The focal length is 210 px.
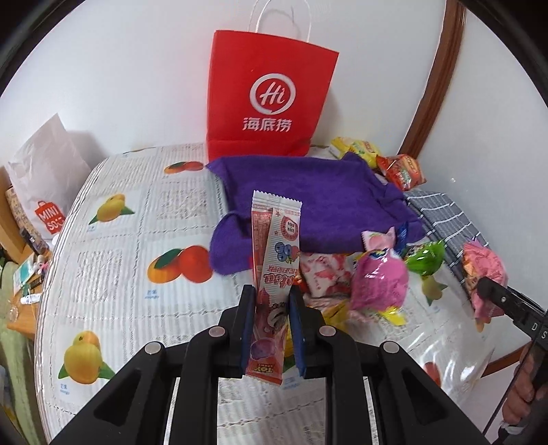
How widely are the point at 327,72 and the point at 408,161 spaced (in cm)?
35.5

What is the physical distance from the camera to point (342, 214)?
0.341 metres

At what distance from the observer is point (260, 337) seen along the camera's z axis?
107mm

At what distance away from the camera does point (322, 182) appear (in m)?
0.402

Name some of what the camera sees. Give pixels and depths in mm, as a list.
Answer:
- slim pink stick packet (274, 274): 106 mm
- purple towel (308, 195): 363 mm

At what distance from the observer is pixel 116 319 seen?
171 mm

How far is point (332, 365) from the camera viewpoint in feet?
0.191

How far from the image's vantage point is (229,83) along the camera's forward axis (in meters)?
0.278

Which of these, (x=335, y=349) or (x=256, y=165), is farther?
(x=256, y=165)

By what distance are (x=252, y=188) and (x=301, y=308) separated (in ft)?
0.939

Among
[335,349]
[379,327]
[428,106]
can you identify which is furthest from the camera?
[428,106]

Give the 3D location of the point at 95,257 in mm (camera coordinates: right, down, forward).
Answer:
(-236, 27, 211)

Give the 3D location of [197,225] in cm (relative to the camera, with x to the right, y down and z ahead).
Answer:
(-10.0, -1.7, 27.8)

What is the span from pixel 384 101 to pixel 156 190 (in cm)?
66.5

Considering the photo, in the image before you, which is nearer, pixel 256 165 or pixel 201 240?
pixel 201 240

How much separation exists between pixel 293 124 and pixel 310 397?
1.436ft

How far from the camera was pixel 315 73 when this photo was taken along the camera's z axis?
29.2 centimetres

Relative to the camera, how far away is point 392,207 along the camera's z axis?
0.362 m
